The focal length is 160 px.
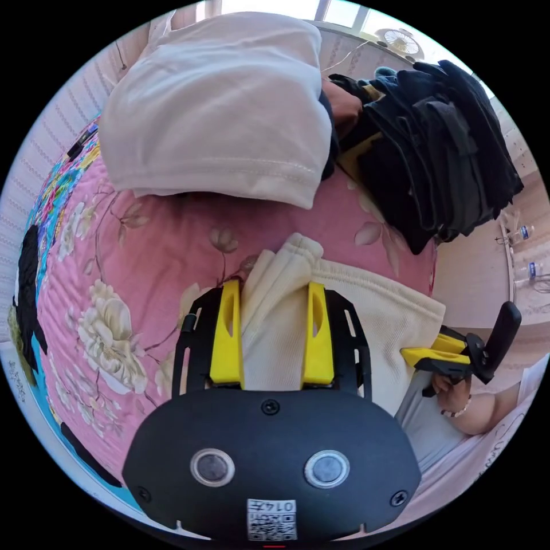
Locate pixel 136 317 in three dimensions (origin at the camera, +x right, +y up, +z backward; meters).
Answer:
(-0.172, -0.044, -0.150)

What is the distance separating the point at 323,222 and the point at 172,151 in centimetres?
16.6

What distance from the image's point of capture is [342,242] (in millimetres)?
180

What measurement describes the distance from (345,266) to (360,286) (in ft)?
0.092

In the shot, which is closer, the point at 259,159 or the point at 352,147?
the point at 259,159

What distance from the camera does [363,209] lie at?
0.627ft

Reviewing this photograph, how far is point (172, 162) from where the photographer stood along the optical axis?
0.256 feet

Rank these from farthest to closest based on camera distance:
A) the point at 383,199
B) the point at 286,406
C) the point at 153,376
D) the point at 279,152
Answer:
1. the point at 383,199
2. the point at 153,376
3. the point at 279,152
4. the point at 286,406

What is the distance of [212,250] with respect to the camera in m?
0.166

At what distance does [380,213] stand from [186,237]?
0.262 metres

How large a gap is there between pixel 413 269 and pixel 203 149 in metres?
0.291

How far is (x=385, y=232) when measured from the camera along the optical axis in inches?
7.57

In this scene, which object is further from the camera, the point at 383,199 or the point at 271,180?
the point at 383,199

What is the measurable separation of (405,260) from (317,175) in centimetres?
20.9

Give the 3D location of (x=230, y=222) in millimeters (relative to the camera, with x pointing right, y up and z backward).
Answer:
(-52, 66, -171)

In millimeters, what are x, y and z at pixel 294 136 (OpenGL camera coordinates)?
(9, 76, -64)

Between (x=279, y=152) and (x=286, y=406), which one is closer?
(x=286, y=406)

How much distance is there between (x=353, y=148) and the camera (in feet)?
0.548

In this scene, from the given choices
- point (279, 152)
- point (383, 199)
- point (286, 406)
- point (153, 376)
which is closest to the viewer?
point (286, 406)

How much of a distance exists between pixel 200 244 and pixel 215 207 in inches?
1.91

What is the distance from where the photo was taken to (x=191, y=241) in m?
0.167

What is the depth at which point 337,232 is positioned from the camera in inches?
7.12

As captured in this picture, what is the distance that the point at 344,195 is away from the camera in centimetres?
19.0
